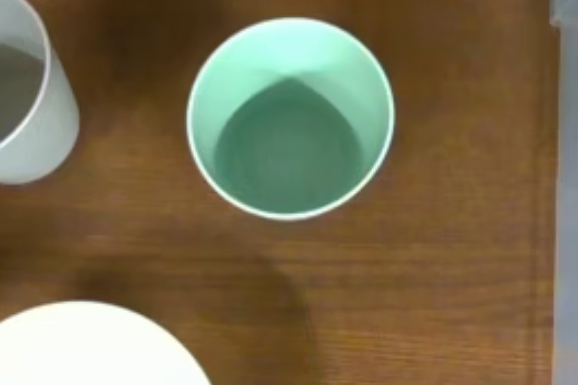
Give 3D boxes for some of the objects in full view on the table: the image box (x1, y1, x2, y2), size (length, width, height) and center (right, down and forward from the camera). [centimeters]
green cup: [187, 18, 396, 220], [7.8, 6.6, 7.8], [0.0, -2.8, 31.2] cm

